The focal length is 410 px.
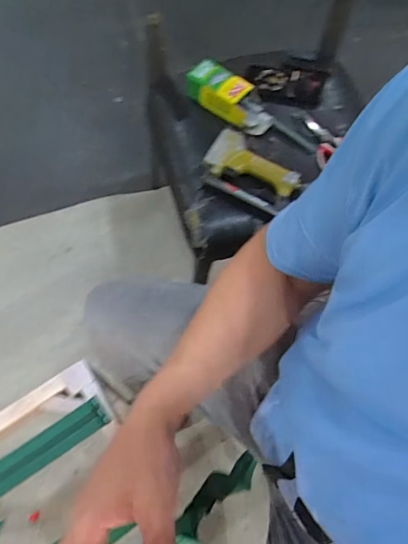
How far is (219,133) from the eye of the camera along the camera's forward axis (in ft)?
2.608

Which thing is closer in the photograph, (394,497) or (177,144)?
(394,497)

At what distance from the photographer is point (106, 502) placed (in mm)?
317

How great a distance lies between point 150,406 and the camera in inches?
13.89

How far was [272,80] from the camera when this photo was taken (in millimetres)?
891

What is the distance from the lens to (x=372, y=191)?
28.7 centimetres

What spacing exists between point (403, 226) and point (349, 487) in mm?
197

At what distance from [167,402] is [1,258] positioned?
0.965 meters

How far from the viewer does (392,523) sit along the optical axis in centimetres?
26.5

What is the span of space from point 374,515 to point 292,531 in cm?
25.0

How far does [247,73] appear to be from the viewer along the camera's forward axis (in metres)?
0.893

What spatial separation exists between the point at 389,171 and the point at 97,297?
439 mm

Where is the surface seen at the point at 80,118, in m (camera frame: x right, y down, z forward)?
(-0.445, -0.554, 1.489)

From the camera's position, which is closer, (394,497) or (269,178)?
(394,497)

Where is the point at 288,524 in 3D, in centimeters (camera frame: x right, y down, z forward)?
(10.1, 30.3, 49.6)

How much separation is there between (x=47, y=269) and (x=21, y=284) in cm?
8.3

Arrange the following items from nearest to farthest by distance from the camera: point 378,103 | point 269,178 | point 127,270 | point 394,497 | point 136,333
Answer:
point 394,497
point 378,103
point 136,333
point 269,178
point 127,270

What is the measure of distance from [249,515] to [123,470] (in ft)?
2.473

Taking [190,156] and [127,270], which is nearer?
[190,156]

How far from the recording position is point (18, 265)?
3.818 feet

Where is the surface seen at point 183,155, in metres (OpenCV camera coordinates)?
(-0.041, -0.234, 0.830)

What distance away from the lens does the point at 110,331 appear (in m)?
0.586

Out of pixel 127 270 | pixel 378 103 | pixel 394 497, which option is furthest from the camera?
pixel 127 270
